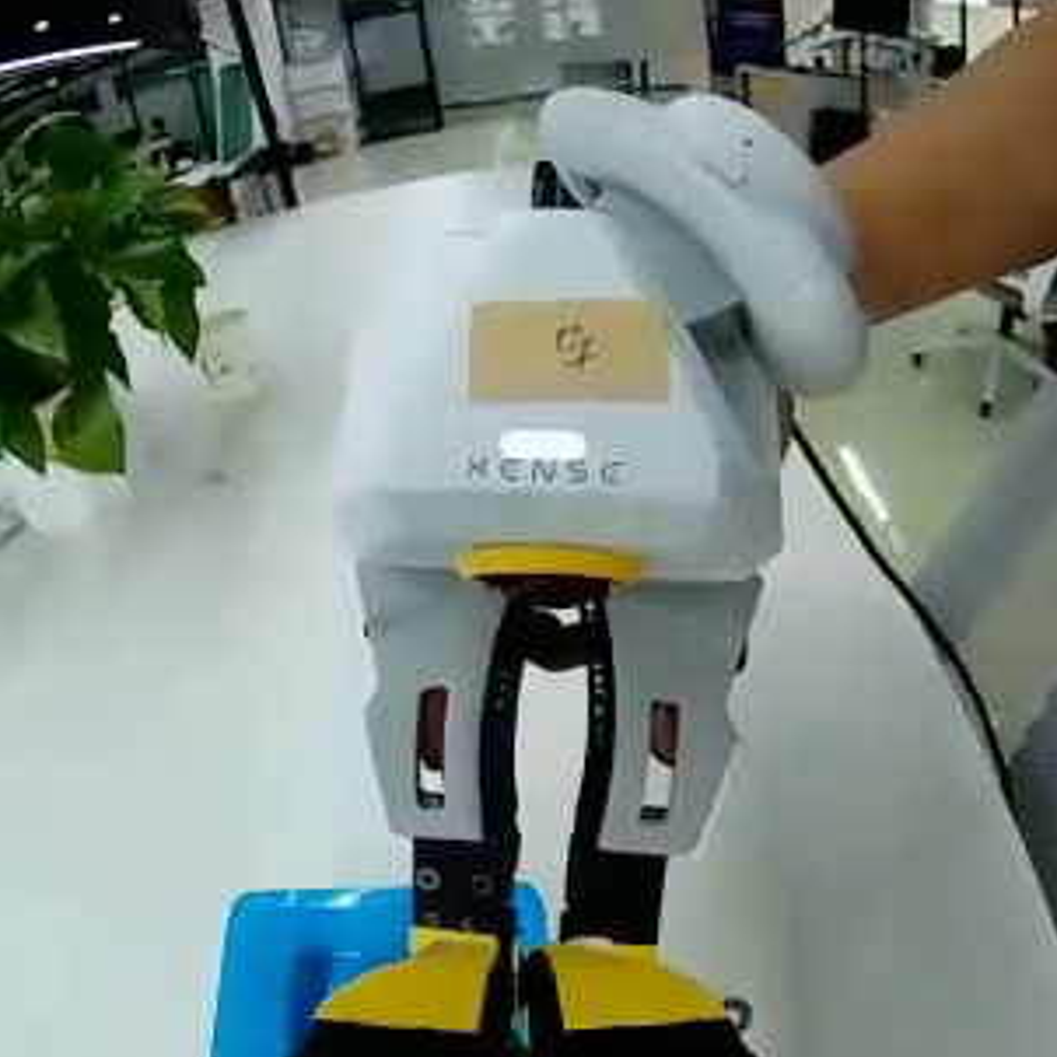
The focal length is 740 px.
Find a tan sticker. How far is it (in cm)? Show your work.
Location: (537, 348)
Opposite edges: (470, 350), (666, 350)
Size in pixels = 666 − 470 = 196 px
Real size ≈ 2.5 cm
Depth = focal length × real size / size in pixels = 740 × 2.5 / 196 = 9.4 cm
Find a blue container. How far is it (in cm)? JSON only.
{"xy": [302, 943], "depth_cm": 27.9}
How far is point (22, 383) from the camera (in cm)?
43.5
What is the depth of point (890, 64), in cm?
360.8
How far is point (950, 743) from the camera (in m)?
0.320
